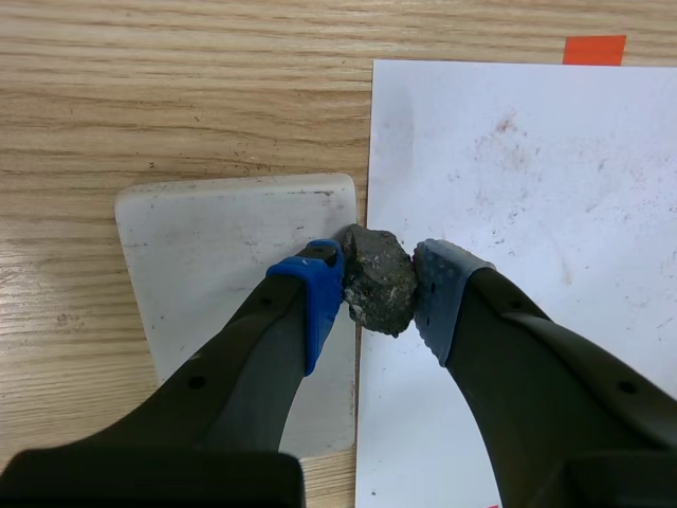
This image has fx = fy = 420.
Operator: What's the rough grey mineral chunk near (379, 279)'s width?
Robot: 23 millimetres
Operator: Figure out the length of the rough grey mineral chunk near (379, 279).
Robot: 34 millimetres
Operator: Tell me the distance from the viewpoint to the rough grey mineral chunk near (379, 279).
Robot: 129 millimetres
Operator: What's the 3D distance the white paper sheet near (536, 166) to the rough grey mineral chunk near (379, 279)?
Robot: 65 millimetres
